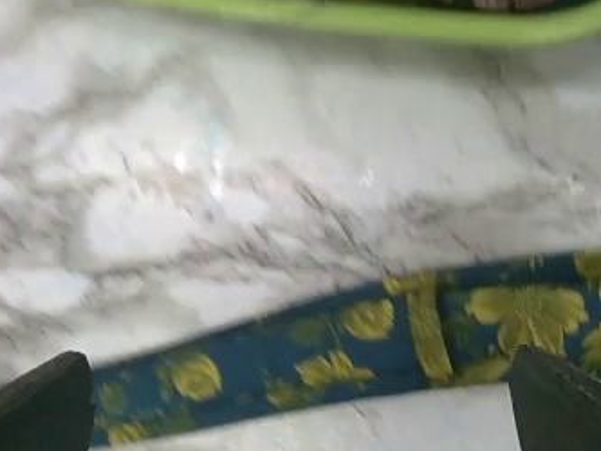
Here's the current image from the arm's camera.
Operator: Can you tell how far the point at (535, 424) is from the camera?
[a] 12.7 cm
[b] 26.5 cm
Robot: [a]
Operator: Can you tell how far the point at (55, 91) is from the camera?
[a] 19.9 cm
[b] 39.5 cm
Robot: [b]
Operator: Can you tell how far the point at (195, 395) is from the camera?
[a] 16.9 cm
[b] 51.4 cm
[c] 24.5 cm
[d] 35.5 cm
Robot: [d]
Operator: Can you tell how far the point at (295, 128) is from the camera?
[a] 17.8 cm
[b] 34.7 cm
Robot: [b]
Operator: Can you tell how far the point at (372, 22) is from the camera?
[a] 12.2 cm
[b] 50.5 cm
[c] 24.8 cm
[d] 6.0 cm
Robot: [c]
Operator: Can you tell how far the point at (204, 343) is from the camera?
[a] 35.6 cm
[b] 74.1 cm
[c] 51.4 cm
Robot: [a]
Operator: What's the range from the camera to the point at (591, 300)?
[a] 28.7 cm
[b] 63.5 cm
[c] 19.3 cm
[d] 42.7 cm
Robot: [a]
Operator: dist the point at (195, 395) to the point at (55, 91)?
[a] 18.2 cm
[b] 10.7 cm
[c] 31.1 cm
Robot: [a]
